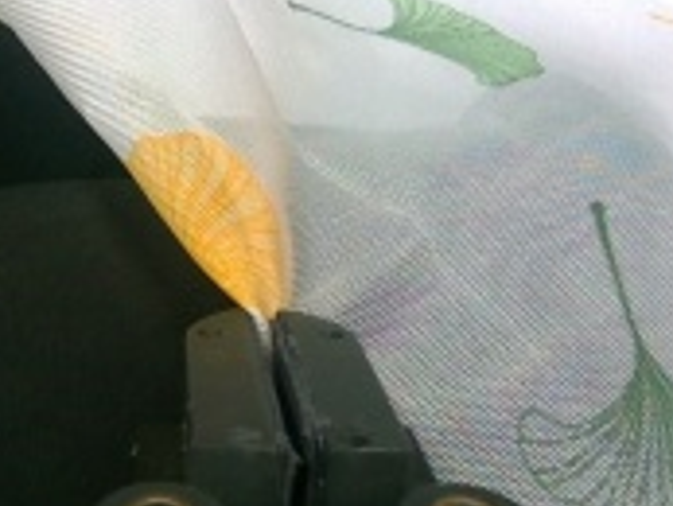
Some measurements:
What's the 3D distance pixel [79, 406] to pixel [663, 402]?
138 millimeters
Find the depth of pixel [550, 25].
263 millimeters
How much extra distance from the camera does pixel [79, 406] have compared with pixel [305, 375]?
57 millimeters
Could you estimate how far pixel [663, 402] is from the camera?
211 millimeters
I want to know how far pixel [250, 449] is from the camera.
75 millimeters
